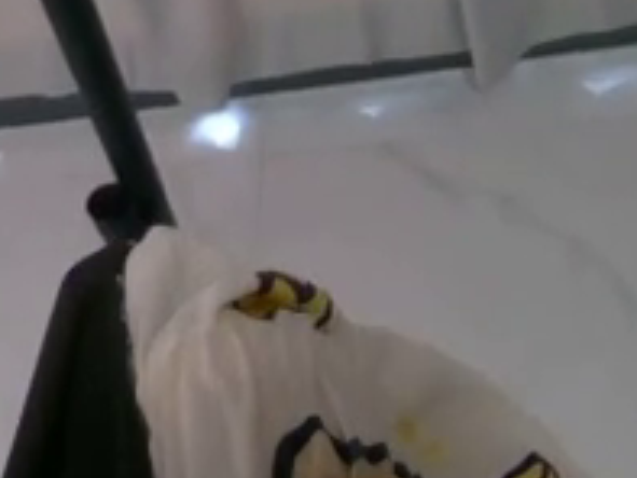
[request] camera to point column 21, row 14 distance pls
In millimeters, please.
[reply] Looking through the camera, point column 21, row 14 is about 1463 millimeters away.
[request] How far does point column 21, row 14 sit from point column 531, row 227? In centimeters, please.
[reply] The segment joining point column 531, row 227 and point column 21, row 14 has a length of 74.1 centimeters.
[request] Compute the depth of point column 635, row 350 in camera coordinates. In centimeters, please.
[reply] Along the camera's viewing axis, point column 635, row 350 is 126.7 centimeters out.
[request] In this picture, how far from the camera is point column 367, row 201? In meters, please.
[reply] From the viewpoint of this photo, point column 367, row 201 is 1.440 meters away.
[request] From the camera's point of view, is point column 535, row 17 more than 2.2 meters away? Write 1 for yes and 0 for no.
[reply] 0
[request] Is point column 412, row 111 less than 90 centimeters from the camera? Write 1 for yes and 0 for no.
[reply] 0
